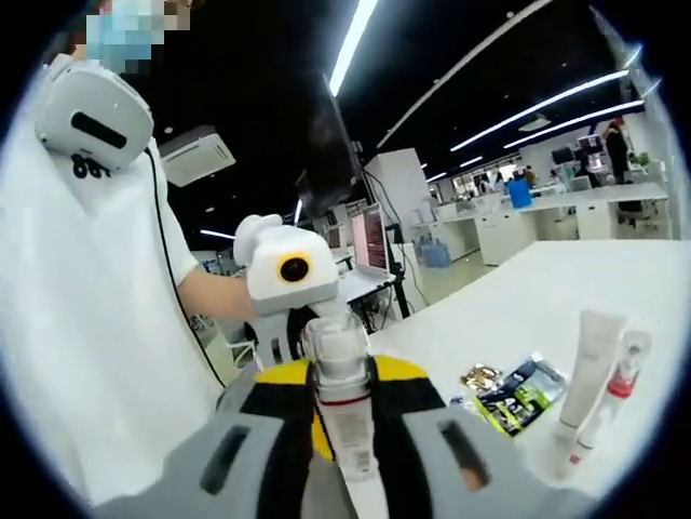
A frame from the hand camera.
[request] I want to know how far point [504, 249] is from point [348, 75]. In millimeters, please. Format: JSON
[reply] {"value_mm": 2837}
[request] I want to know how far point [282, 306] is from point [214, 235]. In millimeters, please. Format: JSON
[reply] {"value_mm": 5354}
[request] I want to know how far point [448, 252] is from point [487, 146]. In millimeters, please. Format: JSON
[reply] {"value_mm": 3506}
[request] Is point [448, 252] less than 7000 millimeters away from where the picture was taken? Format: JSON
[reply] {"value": true}
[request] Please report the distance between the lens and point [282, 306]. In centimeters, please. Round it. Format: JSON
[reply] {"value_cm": 18}
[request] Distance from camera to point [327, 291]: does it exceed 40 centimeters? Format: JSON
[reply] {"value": false}
